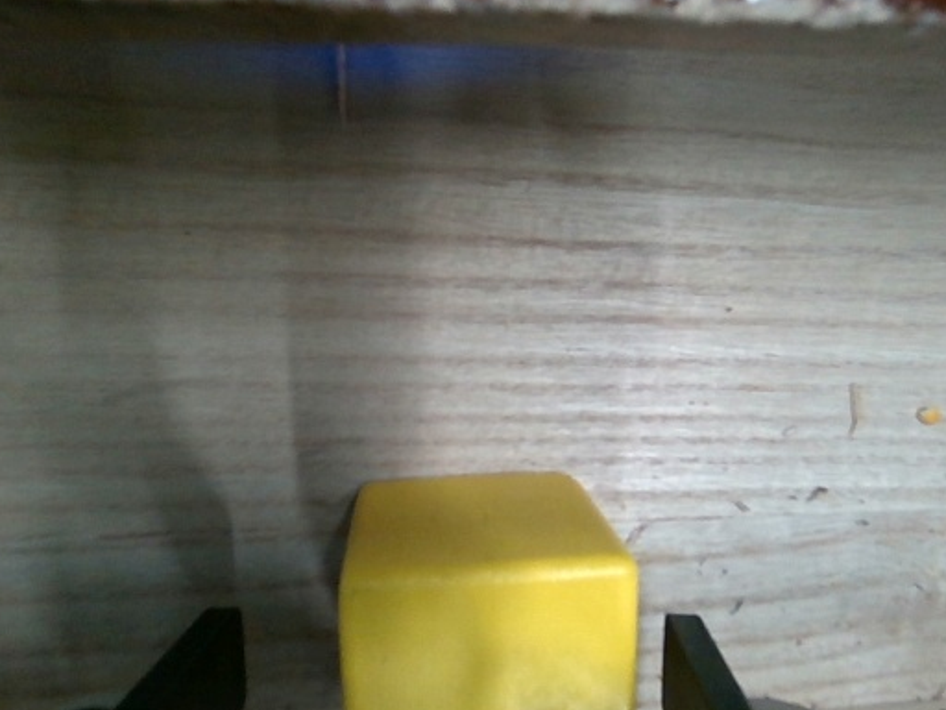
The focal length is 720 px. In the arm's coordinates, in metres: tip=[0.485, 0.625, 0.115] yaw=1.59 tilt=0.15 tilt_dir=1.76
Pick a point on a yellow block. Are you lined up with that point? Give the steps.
Yellow block: pixel (486, 635)
Going straight down, the gripper lands at: (460, 631)
Offset right in the picture ≈ 0.001 m
Offset up in the picture ≈ 0.021 m
Picture right, in the arm's axes = (cos(yaw), sin(yaw)) = (cos(1.59), sin(1.59)) = (-0.019, 1.000)
Picture up, in the arm's axes = (-sin(yaw), cos(yaw)) = (-1.000, -0.019)
Move = offset right · picture right + offset up · picture up = 0.001 · (-0.019, 1.000) + 0.021 · (-1.000, -0.019) = (-0.021, 0.001) m
New position = tip + move = (0.485, 0.625) + (-0.021, 0.001) = (0.464, 0.626) m
Distance to move = √((-0.021)² + 0.001²) = 0.021 m
Lined up (within 0.02 m)? 0.021 ≥ 0.02, so no
